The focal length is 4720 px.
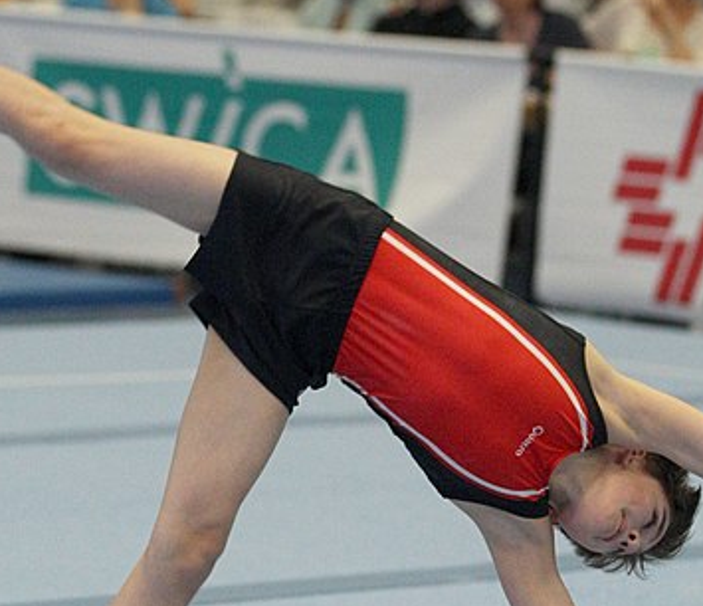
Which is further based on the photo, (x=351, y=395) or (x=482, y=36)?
(x=482, y=36)

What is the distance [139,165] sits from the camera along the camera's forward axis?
599 cm

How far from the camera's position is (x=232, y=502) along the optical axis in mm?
6019

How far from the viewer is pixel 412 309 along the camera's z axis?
6.00m

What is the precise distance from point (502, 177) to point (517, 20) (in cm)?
163

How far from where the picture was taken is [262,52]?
16.4 meters

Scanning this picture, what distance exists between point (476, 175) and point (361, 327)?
10069 mm

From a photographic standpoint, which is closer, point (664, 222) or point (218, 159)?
point (218, 159)

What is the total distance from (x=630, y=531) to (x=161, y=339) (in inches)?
362

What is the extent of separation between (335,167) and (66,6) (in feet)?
12.2

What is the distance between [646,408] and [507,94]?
1004 centimetres

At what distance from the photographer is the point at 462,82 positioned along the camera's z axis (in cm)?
1612

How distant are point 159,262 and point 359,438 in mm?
4816

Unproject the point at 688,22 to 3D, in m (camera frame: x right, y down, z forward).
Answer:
(1.29, -1.07, 18.08)

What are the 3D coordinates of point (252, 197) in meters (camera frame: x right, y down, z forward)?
(-0.13, -0.13, 5.99)

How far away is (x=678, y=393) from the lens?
1358 cm

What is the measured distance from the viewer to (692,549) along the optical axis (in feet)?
32.8

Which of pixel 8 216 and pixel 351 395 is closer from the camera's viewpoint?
pixel 351 395

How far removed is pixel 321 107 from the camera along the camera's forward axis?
1630 centimetres

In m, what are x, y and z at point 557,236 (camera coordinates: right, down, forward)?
(0.69, -0.22, 15.86)

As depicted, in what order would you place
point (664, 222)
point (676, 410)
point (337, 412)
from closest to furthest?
point (676, 410) → point (337, 412) → point (664, 222)

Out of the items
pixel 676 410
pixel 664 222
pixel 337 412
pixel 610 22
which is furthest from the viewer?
pixel 610 22

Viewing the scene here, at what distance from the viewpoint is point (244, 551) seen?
31.7 ft
